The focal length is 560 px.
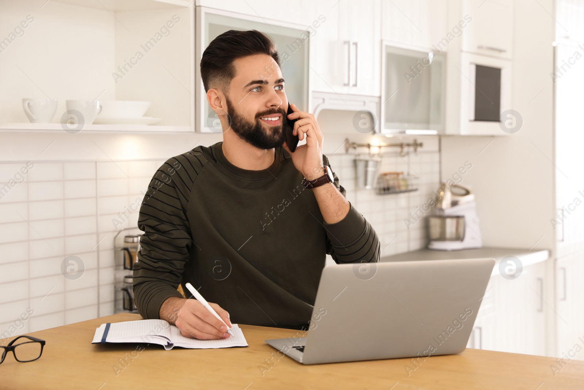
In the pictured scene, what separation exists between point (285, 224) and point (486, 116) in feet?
7.36

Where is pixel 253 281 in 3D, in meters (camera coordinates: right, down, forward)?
(-0.11, 0.24, 1.52)

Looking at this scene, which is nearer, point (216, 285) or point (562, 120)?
point (216, 285)

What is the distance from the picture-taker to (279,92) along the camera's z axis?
1637 millimetres

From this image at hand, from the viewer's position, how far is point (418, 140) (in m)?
3.62

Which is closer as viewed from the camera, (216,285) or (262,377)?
(262,377)

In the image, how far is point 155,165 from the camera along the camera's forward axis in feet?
7.28

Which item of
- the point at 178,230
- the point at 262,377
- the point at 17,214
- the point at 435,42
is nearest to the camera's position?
the point at 262,377

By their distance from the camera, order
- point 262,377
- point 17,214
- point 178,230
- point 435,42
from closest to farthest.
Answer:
1. point 262,377
2. point 178,230
3. point 17,214
4. point 435,42

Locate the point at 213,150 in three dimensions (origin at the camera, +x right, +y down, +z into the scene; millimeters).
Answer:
(-237, -135, 1672)

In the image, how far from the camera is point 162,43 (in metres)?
1.98

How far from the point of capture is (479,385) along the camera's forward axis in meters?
0.89

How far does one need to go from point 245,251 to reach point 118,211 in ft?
2.64

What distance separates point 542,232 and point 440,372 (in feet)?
8.89

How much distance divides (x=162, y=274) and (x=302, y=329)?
407 millimetres

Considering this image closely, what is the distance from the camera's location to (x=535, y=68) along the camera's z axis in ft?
11.0

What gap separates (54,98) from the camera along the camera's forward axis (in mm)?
1896

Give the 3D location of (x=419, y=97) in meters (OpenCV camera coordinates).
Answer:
(0.71, -0.54, 3.09)

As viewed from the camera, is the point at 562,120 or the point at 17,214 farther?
the point at 562,120

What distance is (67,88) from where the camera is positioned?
76.3 inches

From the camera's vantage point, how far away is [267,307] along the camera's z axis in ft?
4.98

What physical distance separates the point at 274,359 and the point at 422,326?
0.28 m

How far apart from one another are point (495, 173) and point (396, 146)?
678 mm
